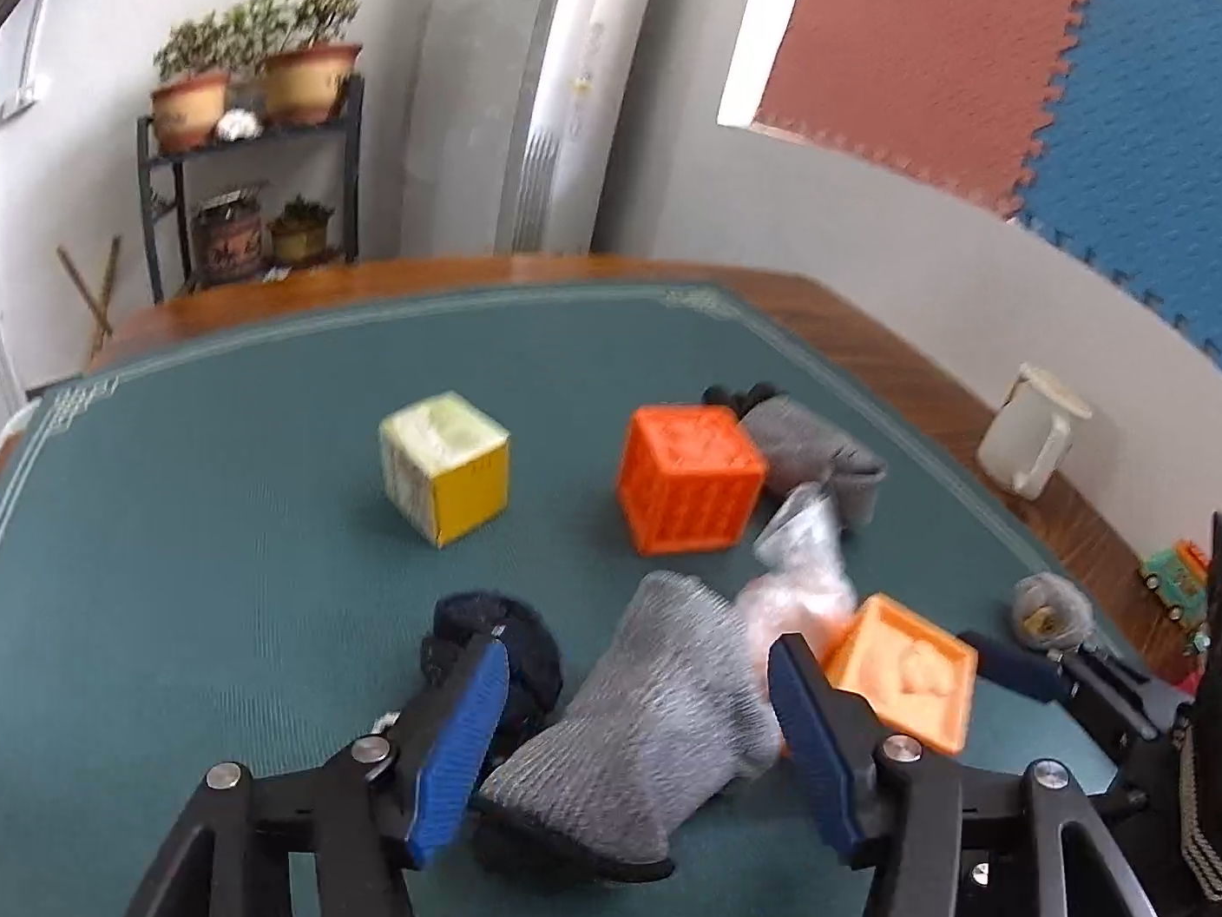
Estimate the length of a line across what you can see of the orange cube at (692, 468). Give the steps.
Real size ~ 7.4 cm
Edges: (692, 405), (692, 551)
Apparent size = 551 - 405 = 146 px
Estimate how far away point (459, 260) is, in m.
0.54
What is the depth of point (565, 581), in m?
0.24
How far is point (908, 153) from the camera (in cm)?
58.0
